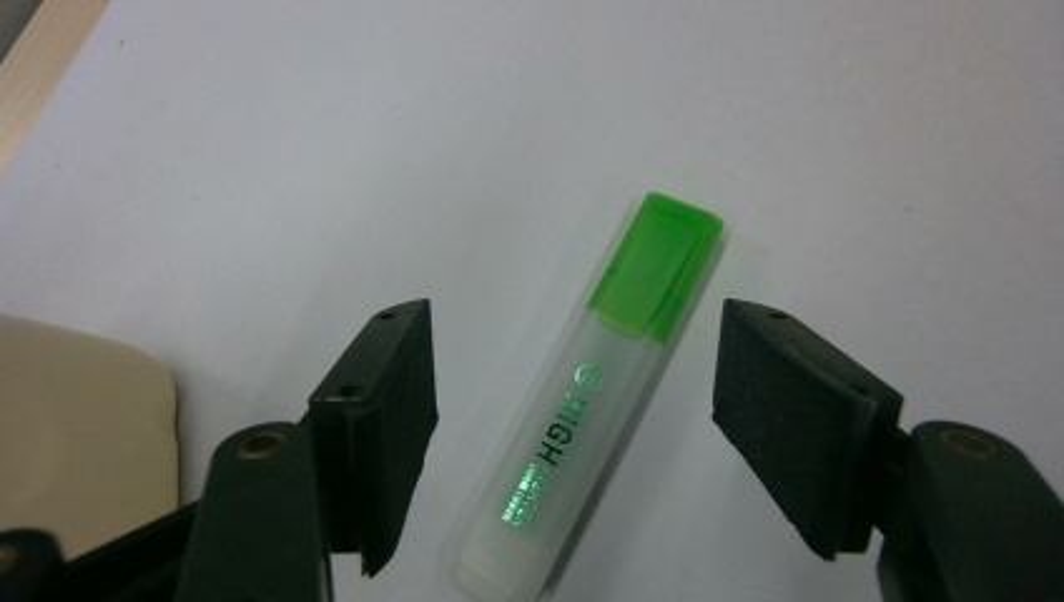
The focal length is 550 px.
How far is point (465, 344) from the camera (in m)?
0.17
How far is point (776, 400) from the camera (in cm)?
8.5
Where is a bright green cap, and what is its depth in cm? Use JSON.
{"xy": [643, 292], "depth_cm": 14.9}
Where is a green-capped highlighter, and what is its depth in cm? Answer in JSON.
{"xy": [601, 372], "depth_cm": 14.6}
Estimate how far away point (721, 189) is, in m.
0.17
